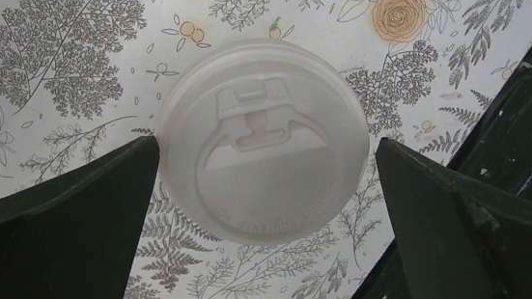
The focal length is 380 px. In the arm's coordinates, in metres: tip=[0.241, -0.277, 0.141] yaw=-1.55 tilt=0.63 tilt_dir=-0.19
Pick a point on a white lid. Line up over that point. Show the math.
White lid: at (263, 135)
Going straight down, the gripper lands at: (267, 146)
Offset right in the image ≈ -0.003 m
Offset up in the image ≈ 0.006 m
Image right, in the arm's axes = (cos(yaw), sin(yaw)) = (cos(-1.55), sin(-1.55)) = (0.021, -1.000)
Image up, in the arm's axes = (-sin(yaw), cos(yaw)) = (1.000, 0.021)
Move = offset right × image right + offset up × image up = -0.003 × (0.021, -1.000) + 0.006 × (1.000, 0.021) = (0.006, 0.003) m
Goal = tip + move = (0.241, -0.277) + (0.006, 0.003) = (0.247, -0.274) m
Length of the move = √(0.006² + 0.003²) = 0.007 m
Lined up already (within 0.02 m)? 0.007 < 0.02, so yes
